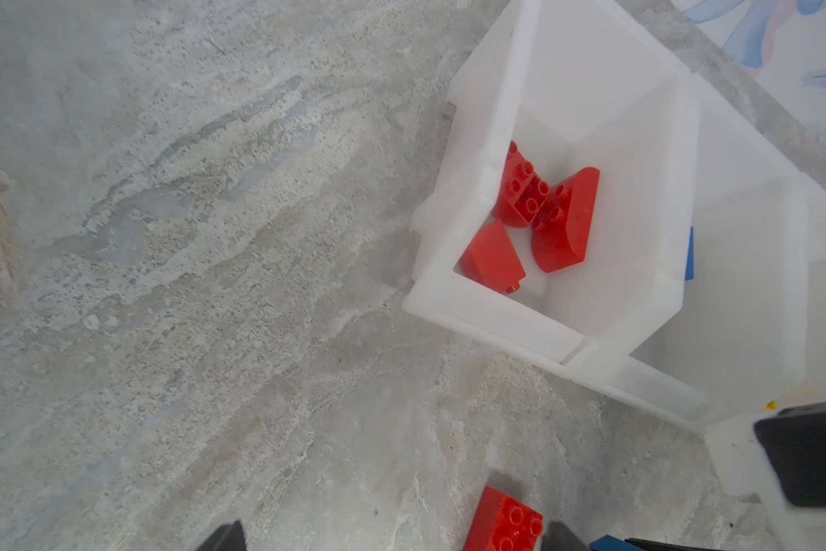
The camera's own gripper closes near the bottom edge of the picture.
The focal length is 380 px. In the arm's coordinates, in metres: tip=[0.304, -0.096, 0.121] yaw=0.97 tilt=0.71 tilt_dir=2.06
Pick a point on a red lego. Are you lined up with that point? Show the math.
Red lego: at (508, 527)
Where the gripper would land, going straight down: (306, 464)
Offset right in the picture: about 0.112 m
Offset up in the picture: about -0.037 m
Picture right, in the arm's axes = (cos(yaw), sin(yaw)) = (cos(0.97), sin(0.97)) = (0.565, 0.825)
Picture up, in the arm's axes = (-sin(yaw), cos(yaw)) = (-0.825, 0.565)
Move = offset right * picture right + offset up * picture up = 0.112 * (0.565, 0.825) + (-0.037) * (-0.825, 0.565) = (0.094, 0.071) m
New position = tip + move = (0.304, -0.096) + (0.094, 0.071) = (0.398, -0.025) m
Distance to move = sqrt(0.094^2 + 0.071^2) = 0.118 m
Lined up (within 0.02 m)? 0.118 >= 0.02, so no
